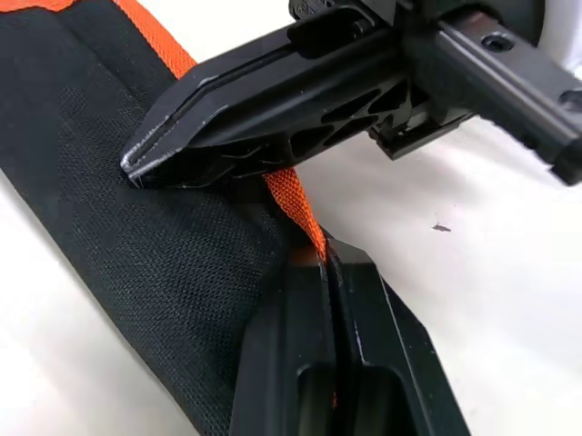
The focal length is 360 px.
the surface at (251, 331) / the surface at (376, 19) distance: 78 millimeters
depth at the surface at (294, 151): 98 millimeters
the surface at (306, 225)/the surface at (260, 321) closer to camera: the surface at (260, 321)
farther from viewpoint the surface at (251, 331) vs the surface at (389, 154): the surface at (389, 154)
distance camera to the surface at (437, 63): 80 millimeters
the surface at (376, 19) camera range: 87 millimeters
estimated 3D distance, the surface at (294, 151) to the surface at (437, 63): 40 millimeters
